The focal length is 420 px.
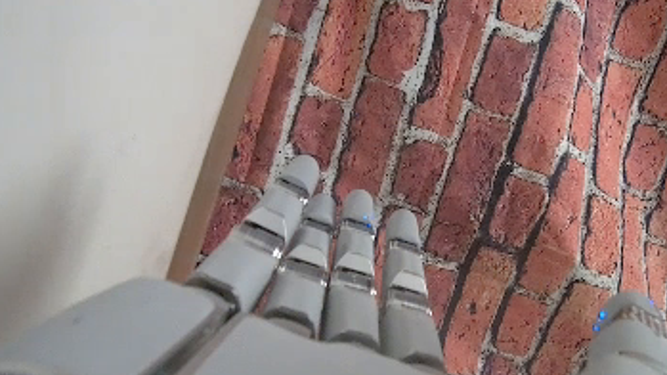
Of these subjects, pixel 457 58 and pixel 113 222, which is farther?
pixel 457 58

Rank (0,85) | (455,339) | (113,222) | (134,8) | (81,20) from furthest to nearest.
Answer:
(455,339) → (113,222) → (134,8) → (81,20) → (0,85)

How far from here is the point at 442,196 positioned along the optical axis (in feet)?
1.811

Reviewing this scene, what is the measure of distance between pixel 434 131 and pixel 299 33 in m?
0.208

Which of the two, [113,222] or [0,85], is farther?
[113,222]

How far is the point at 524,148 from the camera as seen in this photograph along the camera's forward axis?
0.525 metres

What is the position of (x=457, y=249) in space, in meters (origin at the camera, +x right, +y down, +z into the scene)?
(0.174, 0.080, 0.566)

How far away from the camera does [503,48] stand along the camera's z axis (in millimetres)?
528

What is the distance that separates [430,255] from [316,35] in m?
0.307

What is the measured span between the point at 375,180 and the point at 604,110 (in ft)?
1.130

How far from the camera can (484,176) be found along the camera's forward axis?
0.537m

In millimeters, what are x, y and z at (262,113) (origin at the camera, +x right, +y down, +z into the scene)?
(-86, -84, 577)

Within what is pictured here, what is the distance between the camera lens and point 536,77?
52.2 centimetres

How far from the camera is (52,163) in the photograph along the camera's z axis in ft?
0.657

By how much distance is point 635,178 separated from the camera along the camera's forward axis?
0.580m

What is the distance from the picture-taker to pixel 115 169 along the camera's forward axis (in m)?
0.252

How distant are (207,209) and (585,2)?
53.4 centimetres

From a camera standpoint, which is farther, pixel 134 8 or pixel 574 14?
pixel 574 14

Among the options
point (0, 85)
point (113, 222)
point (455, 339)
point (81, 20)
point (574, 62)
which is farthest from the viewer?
point (455, 339)

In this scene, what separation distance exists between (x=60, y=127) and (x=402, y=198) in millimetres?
424

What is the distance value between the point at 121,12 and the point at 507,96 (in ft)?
1.447

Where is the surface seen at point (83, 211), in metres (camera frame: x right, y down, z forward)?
(-0.122, 0.013, 0.232)

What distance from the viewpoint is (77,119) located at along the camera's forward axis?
0.683 feet
